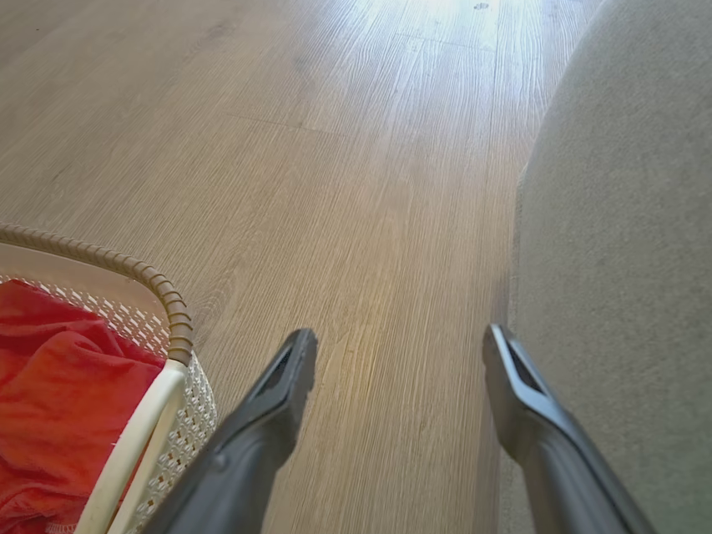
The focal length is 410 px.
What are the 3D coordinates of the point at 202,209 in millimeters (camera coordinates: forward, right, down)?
(498, -176, -66)

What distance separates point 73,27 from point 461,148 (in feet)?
2.288

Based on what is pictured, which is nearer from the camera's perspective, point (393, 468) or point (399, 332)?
point (393, 468)

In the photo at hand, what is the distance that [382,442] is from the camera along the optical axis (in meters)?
0.341

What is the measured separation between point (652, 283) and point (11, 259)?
34.9cm

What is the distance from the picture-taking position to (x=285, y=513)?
1.031 feet

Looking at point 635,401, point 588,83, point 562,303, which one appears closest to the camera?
point 635,401

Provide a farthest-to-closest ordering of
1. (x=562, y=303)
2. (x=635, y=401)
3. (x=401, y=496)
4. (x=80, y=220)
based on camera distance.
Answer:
(x=80, y=220)
(x=401, y=496)
(x=562, y=303)
(x=635, y=401)

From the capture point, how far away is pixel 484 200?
1.650 feet

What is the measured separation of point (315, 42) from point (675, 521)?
0.782 meters

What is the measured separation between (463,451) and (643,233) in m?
0.264

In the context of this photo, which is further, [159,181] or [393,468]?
[159,181]

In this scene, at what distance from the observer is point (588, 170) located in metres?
0.185

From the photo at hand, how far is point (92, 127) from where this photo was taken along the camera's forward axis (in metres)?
0.583

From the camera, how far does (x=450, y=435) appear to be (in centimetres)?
34.1

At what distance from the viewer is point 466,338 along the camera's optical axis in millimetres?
394

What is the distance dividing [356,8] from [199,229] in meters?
0.567

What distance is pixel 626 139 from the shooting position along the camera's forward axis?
15.6 cm

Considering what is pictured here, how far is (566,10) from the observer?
791mm

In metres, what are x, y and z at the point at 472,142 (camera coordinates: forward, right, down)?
(0.568, 0.162, -0.174)

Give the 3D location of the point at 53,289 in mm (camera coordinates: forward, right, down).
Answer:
(295, -204, 16)

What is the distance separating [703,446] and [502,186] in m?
0.472

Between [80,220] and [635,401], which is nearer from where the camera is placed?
[635,401]
